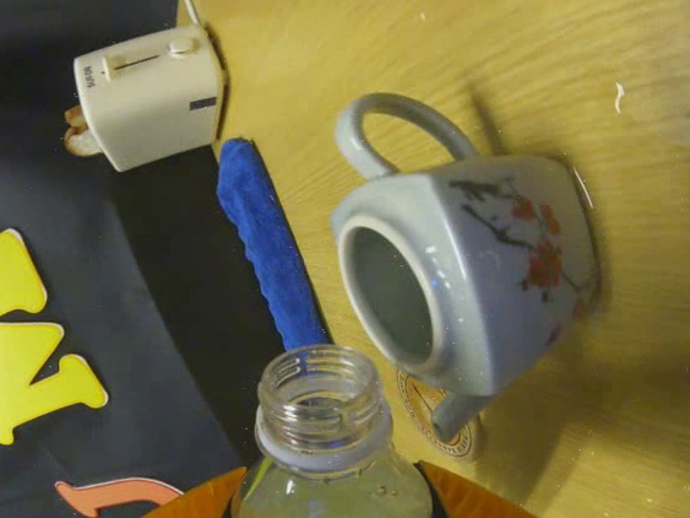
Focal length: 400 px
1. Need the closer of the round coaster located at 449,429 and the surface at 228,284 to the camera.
The round coaster located at 449,429
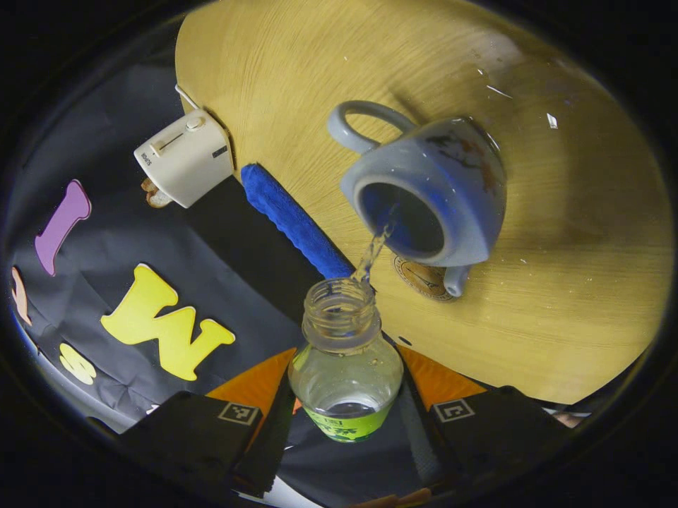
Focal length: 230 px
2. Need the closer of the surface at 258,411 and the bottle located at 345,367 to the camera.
The surface at 258,411
